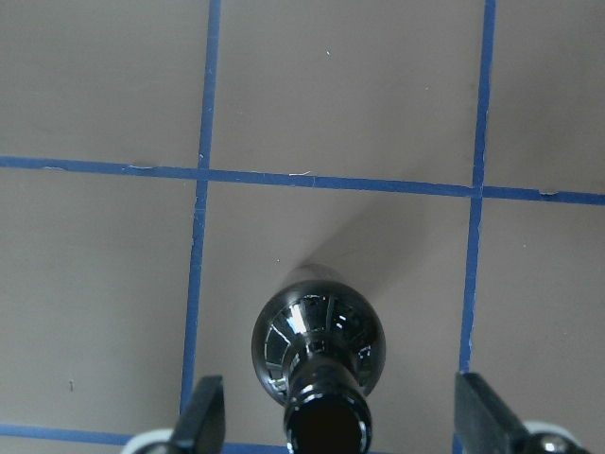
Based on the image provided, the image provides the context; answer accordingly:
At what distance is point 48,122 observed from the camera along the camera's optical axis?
0.39 m

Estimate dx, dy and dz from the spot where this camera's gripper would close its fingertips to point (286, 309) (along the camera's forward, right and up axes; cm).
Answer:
(6.7, -2.2, 1.6)

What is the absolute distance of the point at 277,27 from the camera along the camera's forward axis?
38.5 centimetres

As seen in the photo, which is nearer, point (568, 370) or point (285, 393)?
point (285, 393)

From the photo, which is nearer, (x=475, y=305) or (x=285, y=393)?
(x=285, y=393)

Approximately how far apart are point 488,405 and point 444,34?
1.131ft

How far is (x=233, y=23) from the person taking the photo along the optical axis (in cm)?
38.5

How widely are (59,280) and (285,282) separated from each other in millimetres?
201

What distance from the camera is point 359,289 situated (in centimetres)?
38.3

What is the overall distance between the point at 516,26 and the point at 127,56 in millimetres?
344

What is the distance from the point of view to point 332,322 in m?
0.22

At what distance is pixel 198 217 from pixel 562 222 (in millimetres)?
320

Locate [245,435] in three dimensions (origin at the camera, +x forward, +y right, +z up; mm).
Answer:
(383, -55, -186)

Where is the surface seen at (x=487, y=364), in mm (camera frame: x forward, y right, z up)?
(381, 156, -123)

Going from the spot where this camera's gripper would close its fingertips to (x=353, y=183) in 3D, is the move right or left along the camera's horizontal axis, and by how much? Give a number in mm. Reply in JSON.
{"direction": "right", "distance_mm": 29}

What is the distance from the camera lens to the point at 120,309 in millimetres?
386

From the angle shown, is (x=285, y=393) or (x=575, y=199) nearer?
(x=285, y=393)

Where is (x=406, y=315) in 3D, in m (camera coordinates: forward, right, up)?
(0.382, 0.086, -0.080)

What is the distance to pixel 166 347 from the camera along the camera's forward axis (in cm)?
38.5

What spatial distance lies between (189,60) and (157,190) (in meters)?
0.12

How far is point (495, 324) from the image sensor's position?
0.38 meters

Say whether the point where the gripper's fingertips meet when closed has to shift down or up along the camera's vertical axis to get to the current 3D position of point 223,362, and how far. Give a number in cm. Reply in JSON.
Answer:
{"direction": "down", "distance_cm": 6.2}

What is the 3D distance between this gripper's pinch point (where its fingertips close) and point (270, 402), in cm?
24.8

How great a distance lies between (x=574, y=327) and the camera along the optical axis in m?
0.38

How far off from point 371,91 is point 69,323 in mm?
337
